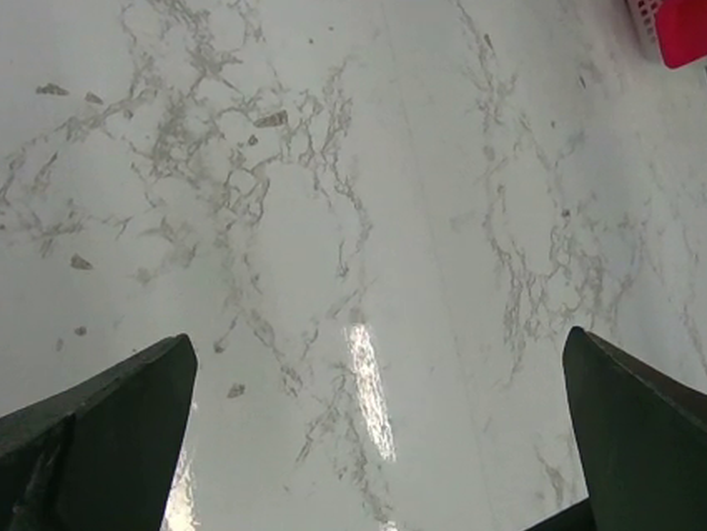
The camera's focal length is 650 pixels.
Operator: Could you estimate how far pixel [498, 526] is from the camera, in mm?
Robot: approx. 443 mm
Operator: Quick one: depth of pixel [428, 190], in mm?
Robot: approx. 472 mm
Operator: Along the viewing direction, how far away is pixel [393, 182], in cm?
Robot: approx. 45.7 cm
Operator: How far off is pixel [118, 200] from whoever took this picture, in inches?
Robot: approx. 13.6 in
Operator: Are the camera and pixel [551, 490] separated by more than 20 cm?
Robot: yes
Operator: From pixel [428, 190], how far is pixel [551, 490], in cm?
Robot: approx. 24.1 cm
